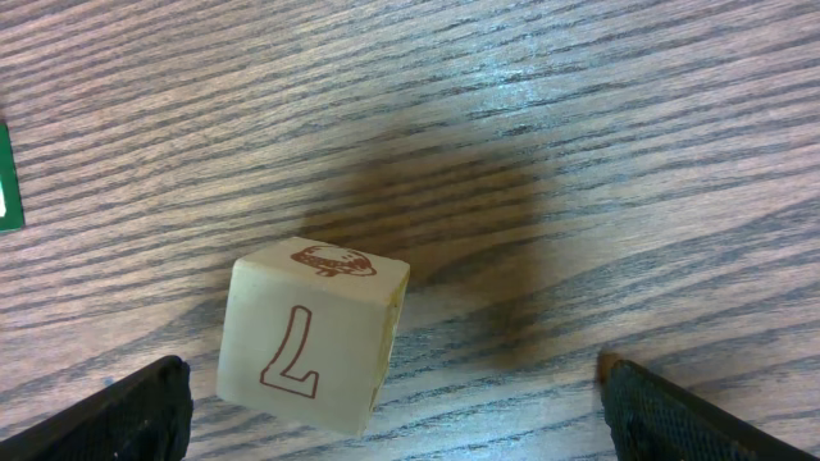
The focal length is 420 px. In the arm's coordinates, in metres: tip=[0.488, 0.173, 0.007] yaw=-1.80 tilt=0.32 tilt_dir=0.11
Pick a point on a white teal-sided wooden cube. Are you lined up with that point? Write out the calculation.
White teal-sided wooden cube: at (317, 292)
Where the gripper would land: (410, 359)
Gap right in the image ≈ -0.014 m
Gap up in the image ≈ 0.025 m
Image right, in the arm's axes = (cos(yaw), sin(yaw)) = (cos(-1.80), sin(-1.80)) = (-0.227, -0.974)
Image up, in the arm's axes = (-sin(yaw), cos(yaw)) = (0.974, -0.227)
Move = gap right × image right + gap up × image up = -0.014 × (-0.227, -0.974) + 0.025 × (0.974, -0.227) = (0.028, 0.008) m
New position = tip + move = (0.488, 0.173) + (0.028, 0.008) = (0.516, 0.181) m
Length of the move = √(0.028² + 0.008²) = 0.029 m
Lined up (within 0.02 m)? 0.029 ≥ 0.02, so no
